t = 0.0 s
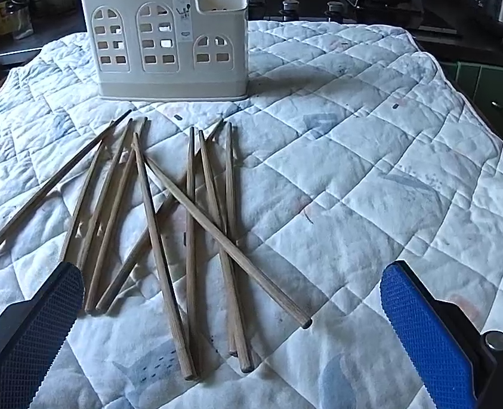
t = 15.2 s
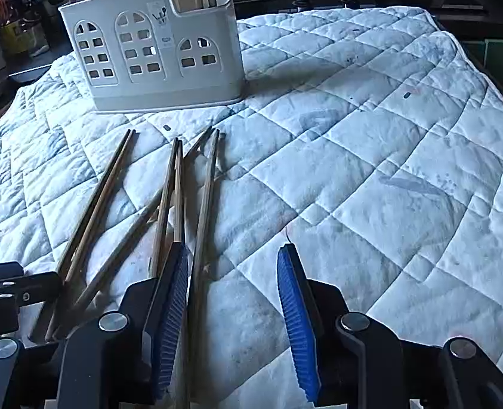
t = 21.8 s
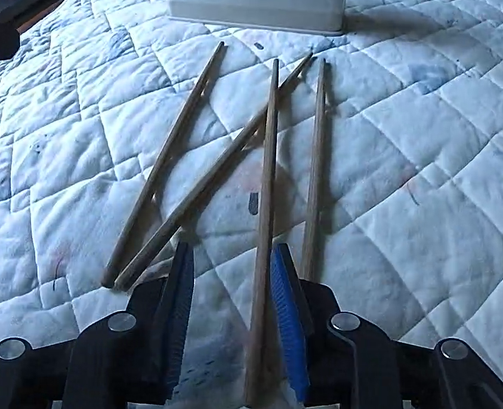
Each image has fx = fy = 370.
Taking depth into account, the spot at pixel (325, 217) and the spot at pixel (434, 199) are 2.6 inches apart.
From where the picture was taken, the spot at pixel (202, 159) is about 8.6 inches away.
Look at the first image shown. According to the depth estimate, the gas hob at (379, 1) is 32.0 inches from the camera.
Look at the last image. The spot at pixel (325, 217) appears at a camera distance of 7.5 inches.
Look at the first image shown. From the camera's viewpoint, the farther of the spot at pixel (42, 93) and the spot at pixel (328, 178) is the spot at pixel (42, 93).
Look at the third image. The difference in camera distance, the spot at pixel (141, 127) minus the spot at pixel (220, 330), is 3.4 inches.
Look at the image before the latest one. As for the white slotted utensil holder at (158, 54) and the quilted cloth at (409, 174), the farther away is the white slotted utensil holder.
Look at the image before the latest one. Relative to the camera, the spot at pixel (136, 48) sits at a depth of 13.5 inches.
